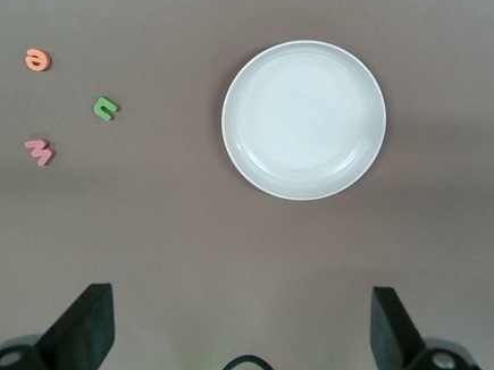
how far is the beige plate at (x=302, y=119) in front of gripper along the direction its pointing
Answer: 392 mm
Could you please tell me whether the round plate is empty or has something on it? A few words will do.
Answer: It is empty
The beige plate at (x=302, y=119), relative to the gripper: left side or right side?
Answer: Right
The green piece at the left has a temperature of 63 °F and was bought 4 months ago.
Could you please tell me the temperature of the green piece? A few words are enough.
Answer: 63 °F
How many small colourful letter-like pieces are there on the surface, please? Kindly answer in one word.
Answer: Three
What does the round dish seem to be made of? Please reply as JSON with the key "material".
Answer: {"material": "ceramic"}
